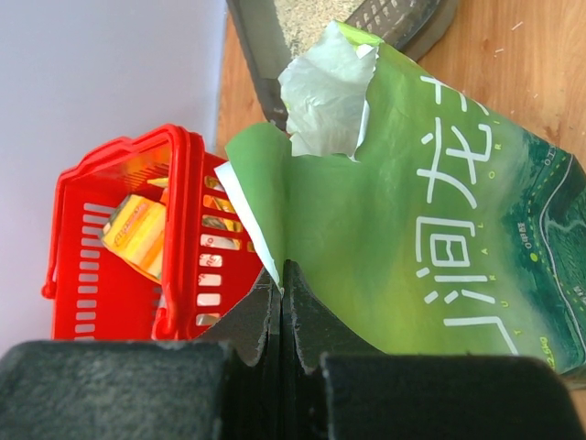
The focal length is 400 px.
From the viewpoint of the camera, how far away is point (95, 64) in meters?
0.573

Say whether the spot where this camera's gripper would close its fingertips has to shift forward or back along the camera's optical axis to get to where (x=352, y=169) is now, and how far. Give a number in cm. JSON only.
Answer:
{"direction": "forward", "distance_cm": 2.4}

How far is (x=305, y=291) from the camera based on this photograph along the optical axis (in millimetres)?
114

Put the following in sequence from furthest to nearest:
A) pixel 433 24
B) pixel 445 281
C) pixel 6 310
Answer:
pixel 6 310 > pixel 433 24 > pixel 445 281

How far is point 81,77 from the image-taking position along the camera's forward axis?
1.840 feet

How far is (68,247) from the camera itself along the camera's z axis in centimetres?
49.7

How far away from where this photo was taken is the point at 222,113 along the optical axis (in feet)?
2.238

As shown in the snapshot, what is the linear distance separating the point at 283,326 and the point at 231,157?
0.243 ft

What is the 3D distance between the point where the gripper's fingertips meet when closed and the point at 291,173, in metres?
0.038

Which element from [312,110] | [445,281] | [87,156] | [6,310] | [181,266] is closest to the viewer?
[445,281]

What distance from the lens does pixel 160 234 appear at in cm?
43.6

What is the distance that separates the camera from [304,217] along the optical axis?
6.05 inches

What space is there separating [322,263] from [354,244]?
0.020 metres

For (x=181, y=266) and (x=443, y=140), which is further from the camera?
(x=181, y=266)

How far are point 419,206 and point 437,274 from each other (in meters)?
0.032

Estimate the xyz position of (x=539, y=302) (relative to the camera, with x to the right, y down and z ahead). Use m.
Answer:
(0.126, 0.042, 0.202)

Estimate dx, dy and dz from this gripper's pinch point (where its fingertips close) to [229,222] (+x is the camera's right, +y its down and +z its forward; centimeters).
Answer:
(-4.9, -1.7, 17.9)

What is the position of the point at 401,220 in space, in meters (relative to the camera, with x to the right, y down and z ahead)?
(0.049, 0.000, 0.178)

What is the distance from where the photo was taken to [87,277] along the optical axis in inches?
20.12

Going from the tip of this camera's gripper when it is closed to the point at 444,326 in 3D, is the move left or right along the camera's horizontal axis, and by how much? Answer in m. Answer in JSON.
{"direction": "right", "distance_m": 0.071}

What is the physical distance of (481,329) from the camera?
0.182 metres

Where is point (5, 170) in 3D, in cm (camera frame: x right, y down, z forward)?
(-36.8, -6.3, 49.5)

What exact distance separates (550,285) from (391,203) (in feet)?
0.348

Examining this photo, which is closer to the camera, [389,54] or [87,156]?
[389,54]

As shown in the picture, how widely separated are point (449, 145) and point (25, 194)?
1.748 feet

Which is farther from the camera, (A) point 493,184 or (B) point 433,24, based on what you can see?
(B) point 433,24

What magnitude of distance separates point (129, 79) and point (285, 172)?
1.840 ft
